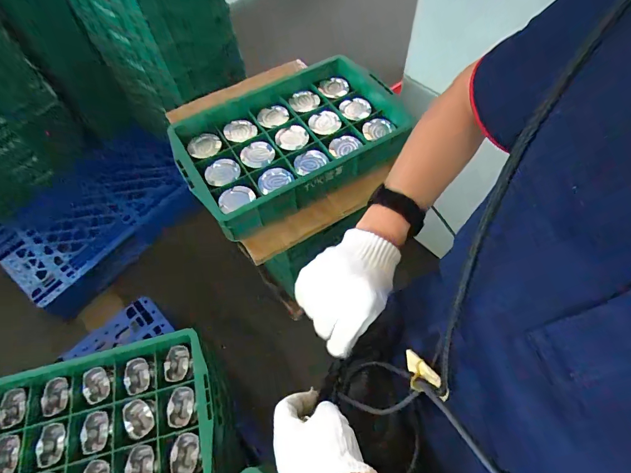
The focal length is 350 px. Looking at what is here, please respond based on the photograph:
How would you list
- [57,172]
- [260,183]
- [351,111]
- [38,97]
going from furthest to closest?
[57,172], [38,97], [351,111], [260,183]

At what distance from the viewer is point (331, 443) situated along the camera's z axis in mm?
303

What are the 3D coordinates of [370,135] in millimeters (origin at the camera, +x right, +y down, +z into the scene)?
(135, -250, 873)

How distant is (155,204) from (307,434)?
1.307m

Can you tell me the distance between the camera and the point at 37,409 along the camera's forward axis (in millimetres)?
796

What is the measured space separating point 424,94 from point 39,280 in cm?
143.5

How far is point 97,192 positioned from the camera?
55.17 inches

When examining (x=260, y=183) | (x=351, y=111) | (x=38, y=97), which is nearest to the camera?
(x=260, y=183)

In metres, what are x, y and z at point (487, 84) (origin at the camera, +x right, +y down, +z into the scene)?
(0.167, -0.148, 0.345)

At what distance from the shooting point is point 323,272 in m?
0.379

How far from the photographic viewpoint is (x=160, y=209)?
1445 millimetres

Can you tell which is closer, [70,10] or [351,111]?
[351,111]

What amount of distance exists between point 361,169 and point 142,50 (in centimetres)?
86.4

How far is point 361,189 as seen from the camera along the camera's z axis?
2.644 ft

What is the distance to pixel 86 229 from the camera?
134.6cm

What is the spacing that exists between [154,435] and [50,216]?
104.6cm

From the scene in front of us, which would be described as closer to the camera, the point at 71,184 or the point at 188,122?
the point at 188,122

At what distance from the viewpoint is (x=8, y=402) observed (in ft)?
2.577

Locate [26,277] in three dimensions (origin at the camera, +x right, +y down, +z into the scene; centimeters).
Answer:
(-105.9, 15.1, 129.9)

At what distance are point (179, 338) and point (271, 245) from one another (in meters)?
0.318

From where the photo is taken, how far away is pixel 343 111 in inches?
34.38

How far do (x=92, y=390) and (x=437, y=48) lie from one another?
3.767ft

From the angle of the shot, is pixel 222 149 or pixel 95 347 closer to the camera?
pixel 222 149
